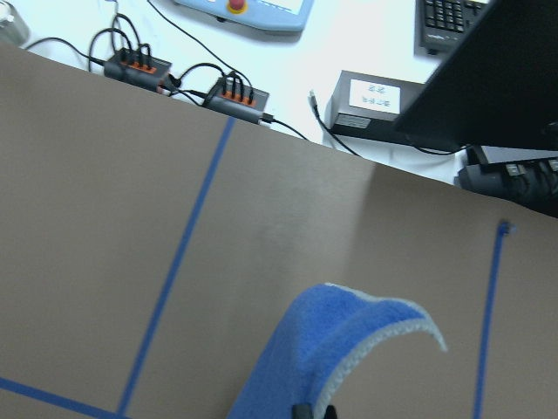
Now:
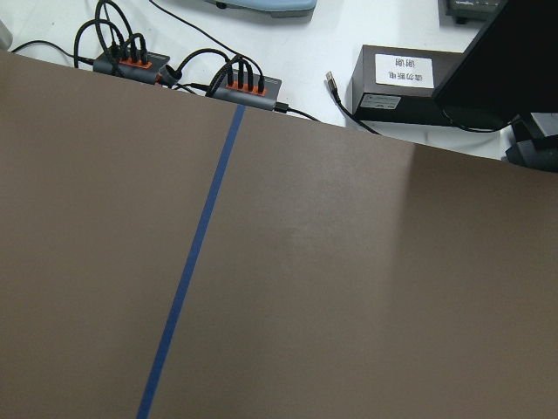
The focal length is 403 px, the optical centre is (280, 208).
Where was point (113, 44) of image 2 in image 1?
[123, 48]
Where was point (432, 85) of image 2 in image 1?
[397, 111]
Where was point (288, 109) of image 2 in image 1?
[272, 120]
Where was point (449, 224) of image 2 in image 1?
[397, 232]
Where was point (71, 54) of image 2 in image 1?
[85, 54]
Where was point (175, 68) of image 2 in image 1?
[177, 77]
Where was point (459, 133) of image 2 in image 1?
[420, 154]
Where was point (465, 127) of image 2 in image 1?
[424, 149]
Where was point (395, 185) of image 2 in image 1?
[356, 196]
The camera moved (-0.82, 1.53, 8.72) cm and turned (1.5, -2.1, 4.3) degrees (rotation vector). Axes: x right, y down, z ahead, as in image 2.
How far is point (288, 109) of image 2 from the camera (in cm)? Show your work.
Same point in image 1: (272, 120)
Lens distortion: small
Without the rotation = (272, 120) rotated by (-1.5, 2.1, -4.3) degrees = (281, 131)
Shift in y = 131 - 109 = 22 px
Pixels from centre = 131 - 208 = -77 px
Depth = (focal length × move down - pixels from centre × move ahead) / shift = (403 × 1.53 - (-77) × 8.72) / 22 = (616.59 - (-671.44)) / 22 = 1288.03 / 22 = 58.5 cm
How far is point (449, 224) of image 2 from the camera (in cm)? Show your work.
Same point in image 1: (397, 232)
Lens distortion: small
Without the rotation = (397, 232) rotated by (-1.5, 2.1, -4.3) degrees = (415, 233)
Shift in x = 415 - 449 = -34 px
Pixels from centre = 415 - 280 = 135 px
Depth = (focal length × move right - pixels from centre × move ahead) / shift = (403 × (-0.82) - 135 × 8.72) / (-34) = (-330.46 - 1177.2) / (-34) = -1507.66 / (-34) = 44.3 cm
